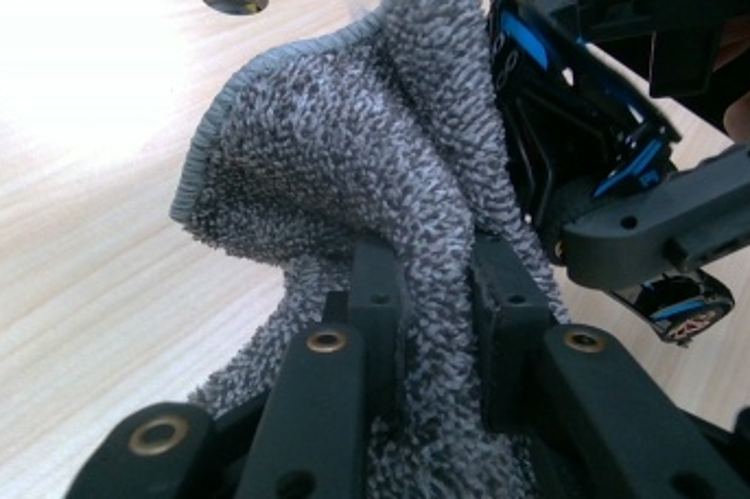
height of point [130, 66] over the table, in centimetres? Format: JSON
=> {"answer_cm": 0.0}
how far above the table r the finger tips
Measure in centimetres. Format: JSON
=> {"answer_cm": 12.4}
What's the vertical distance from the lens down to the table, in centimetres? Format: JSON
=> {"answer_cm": 21.8}
